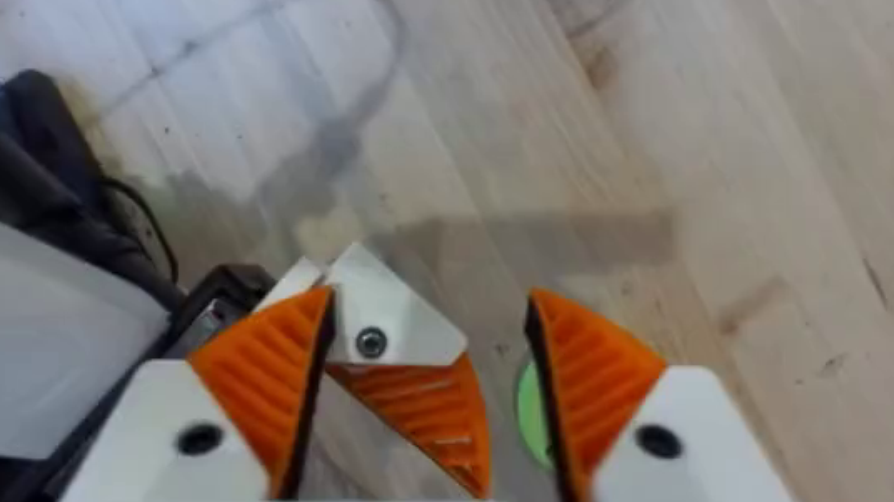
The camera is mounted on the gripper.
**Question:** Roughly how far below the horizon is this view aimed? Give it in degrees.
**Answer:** 86

